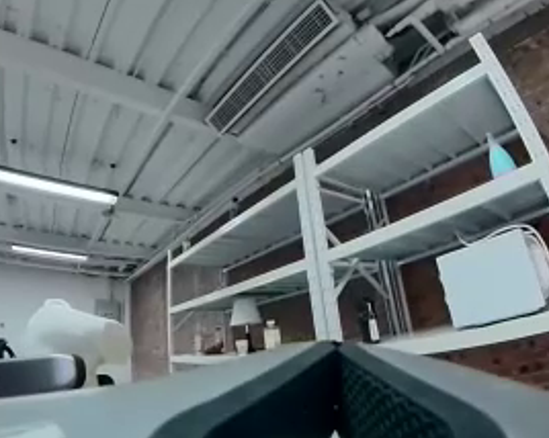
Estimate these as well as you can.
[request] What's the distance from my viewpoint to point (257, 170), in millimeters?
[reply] Approximately 2873 millimeters.
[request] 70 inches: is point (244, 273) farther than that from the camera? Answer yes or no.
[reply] yes
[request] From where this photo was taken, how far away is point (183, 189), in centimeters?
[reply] 371.5 centimeters from the camera.
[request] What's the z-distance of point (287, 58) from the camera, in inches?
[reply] Estimated at 65.0 inches.
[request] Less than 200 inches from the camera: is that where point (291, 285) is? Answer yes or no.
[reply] yes
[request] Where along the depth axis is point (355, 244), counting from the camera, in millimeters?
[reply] Looks like 1181 millimeters.
